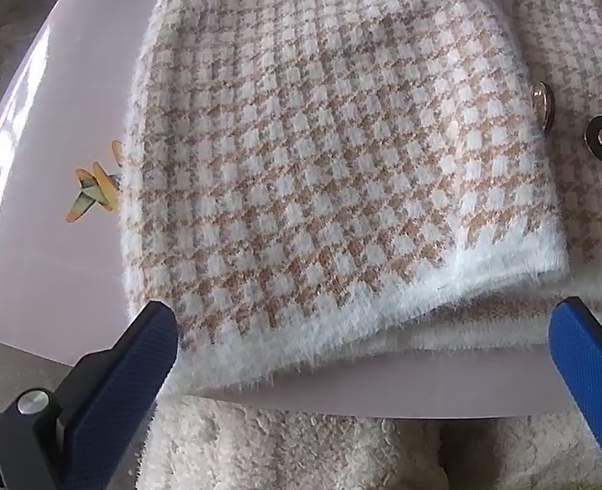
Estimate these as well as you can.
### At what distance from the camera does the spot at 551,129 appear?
18.0 cm

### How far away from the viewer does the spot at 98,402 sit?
7.8 cm

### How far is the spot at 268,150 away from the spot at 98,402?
14.5 cm

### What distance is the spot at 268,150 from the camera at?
20.2 cm

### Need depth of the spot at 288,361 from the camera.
17.4 cm

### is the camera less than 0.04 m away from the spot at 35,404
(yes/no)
no

